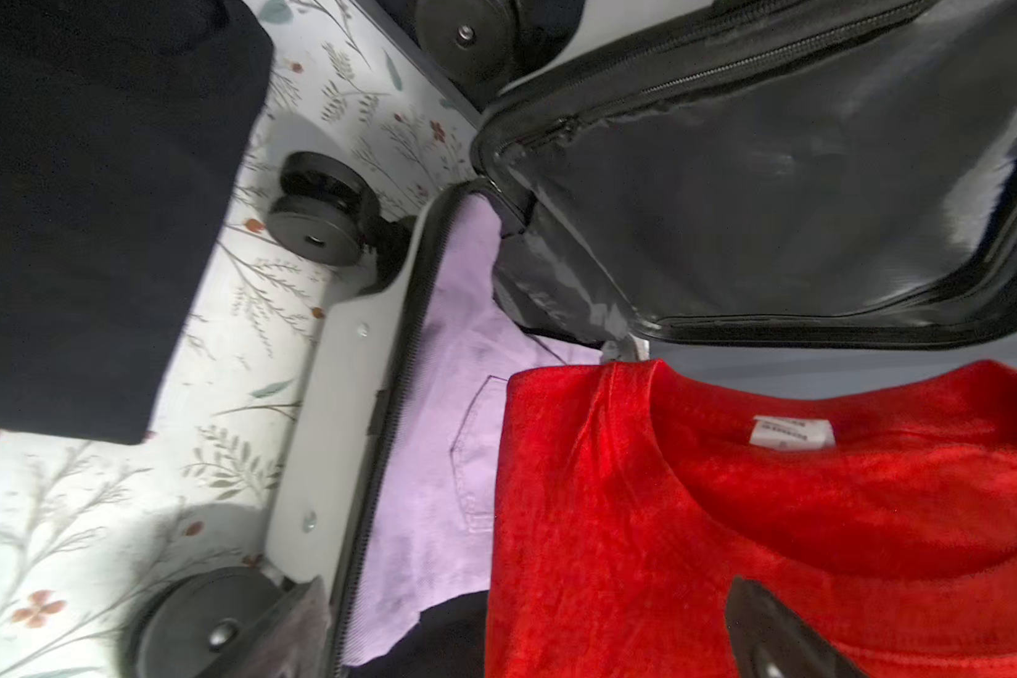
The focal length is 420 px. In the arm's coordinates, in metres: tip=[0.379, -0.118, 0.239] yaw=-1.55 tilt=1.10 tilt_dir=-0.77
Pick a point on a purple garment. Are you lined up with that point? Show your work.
Purple garment: at (428, 558)
Where the gripper would land, going straight down: (178, 527)
Error right in the image: about 0.128 m
Error up in the image: about -0.030 m
Image right, in the arm's axes = (cos(yaw), sin(yaw)) = (cos(-1.55), sin(-1.55)) = (0.021, -1.000)
Image up, in the arm's axes = (-sin(yaw), cos(yaw)) = (1.000, 0.021)
Move = error right * image right + error up * image up = 0.128 * (0.021, -1.000) + (-0.030) * (1.000, 0.021) = (-0.027, -0.129) m
Target = tip + move = (0.379, -0.118) + (-0.027, -0.129) = (0.352, -0.247) m
Length of the move = sqrt((-0.027)^2 + (-0.129)^2) = 0.132 m
Lined up (within 0.02 m)? 0.132 >= 0.02, so no
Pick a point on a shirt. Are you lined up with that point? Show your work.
Shirt: at (929, 538)
Where the gripper would land, going straight down: (178, 527)
Error right in the image: about 0.130 m
Error up in the image: about 0.004 m
Image right, in the arm's axes = (cos(yaw), sin(yaw)) = (cos(-1.55), sin(-1.55)) = (0.021, -1.000)
Image up, in the arm's axes = (-sin(yaw), cos(yaw)) = (1.000, 0.021)
Move = error right * image right + error up * image up = 0.130 * (0.021, -1.000) + 0.004 * (1.000, 0.021) = (0.007, -0.130) m
Target = tip + move = (0.379, -0.118) + (0.007, -0.130) = (0.386, -0.248) m
Length of the move = sqrt(0.007^2 + (-0.130)^2) = 0.130 m
Lined up (within 0.02 m)? 0.130 >= 0.02, so no
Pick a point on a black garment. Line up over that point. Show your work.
Black garment: at (99, 98)
Where the gripper would land, going straight down: (178, 527)
Error right in the image: about -0.064 m
Error up in the image: about 0.183 m
Image right, in the arm's axes = (cos(yaw), sin(yaw)) = (cos(-1.55), sin(-1.55)) = (0.021, -1.000)
Image up, in the arm's axes = (-sin(yaw), cos(yaw)) = (1.000, 0.021)
Move = error right * image right + error up * image up = -0.064 * (0.021, -1.000) + 0.183 * (1.000, 0.021) = (0.182, 0.068) m
Target = tip + move = (0.379, -0.118) + (0.182, 0.068) = (0.561, -0.050) m
Length of the move = sqrt(0.182^2 + 0.068^2) = 0.194 m
Lined up to begin with (within 0.02 m)? 0.194 >= 0.02, so no
